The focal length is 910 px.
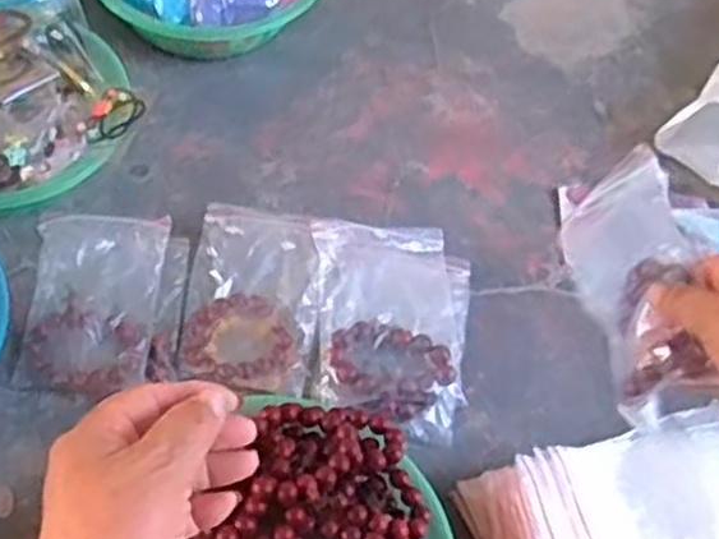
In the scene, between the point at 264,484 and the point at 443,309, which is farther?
the point at 443,309

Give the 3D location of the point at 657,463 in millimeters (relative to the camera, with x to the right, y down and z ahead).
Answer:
(225, 152, 739)

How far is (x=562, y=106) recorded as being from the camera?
39.41 inches

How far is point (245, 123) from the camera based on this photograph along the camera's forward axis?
2.967ft

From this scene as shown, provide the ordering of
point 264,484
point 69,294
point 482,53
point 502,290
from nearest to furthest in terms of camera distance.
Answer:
point 264,484 < point 69,294 < point 502,290 < point 482,53

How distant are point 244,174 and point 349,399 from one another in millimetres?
261

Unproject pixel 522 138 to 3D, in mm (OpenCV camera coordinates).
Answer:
(155, -126, 964)

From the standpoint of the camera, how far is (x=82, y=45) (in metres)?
0.83

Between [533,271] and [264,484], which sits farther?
[533,271]

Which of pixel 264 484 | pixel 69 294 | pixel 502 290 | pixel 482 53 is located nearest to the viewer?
pixel 264 484

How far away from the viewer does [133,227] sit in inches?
30.05

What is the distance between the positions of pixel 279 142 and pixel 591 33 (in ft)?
1.28

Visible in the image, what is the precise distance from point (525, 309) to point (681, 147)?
27.1 centimetres

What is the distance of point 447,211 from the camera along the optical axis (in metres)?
0.88

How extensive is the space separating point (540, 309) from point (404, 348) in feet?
0.54

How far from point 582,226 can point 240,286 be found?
0.30 m

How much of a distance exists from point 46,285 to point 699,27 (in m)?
0.78

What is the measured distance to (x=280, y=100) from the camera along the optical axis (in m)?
0.93

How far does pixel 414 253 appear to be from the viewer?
2.617 feet

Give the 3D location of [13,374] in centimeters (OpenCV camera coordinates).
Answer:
(-28.5, 8.6, 71.4)

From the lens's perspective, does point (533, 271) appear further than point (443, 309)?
Yes

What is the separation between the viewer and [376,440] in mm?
645

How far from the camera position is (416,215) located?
0.87m
